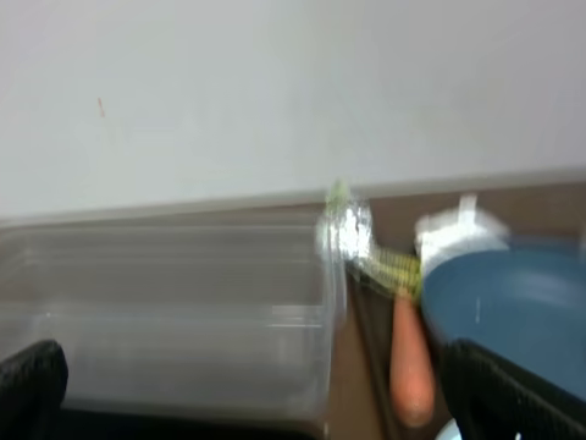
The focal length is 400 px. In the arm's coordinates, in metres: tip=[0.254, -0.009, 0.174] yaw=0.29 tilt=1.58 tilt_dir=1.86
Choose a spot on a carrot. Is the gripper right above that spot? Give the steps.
Carrot: at (412, 384)
Going straight down, the gripper lands: below the picture
Gap right in the picture ~ 0.097 m
Gap up in the picture ~ 0.120 m
Picture right, in the arm's axes = (cos(yaw), sin(yaw)) = (cos(0.29), sin(0.29)) = (0.958, 0.286)
Picture up, in the arm's axes = (-sin(yaw), cos(yaw)) = (-0.286, 0.958)
Move = gap right * picture right + gap up * picture up = 0.097 * (0.958, 0.286) + 0.120 * (-0.286, 0.958) = (0.059, 0.143) m
Target = tip + move = (0.254, -0.009) + (0.059, 0.143) = (0.313, 0.134) m
Distance to move = sqrt(0.059**2 + 0.143**2) = 0.155 m
Lined up (within 0.02 m)? 0.155 >= 0.02, so no
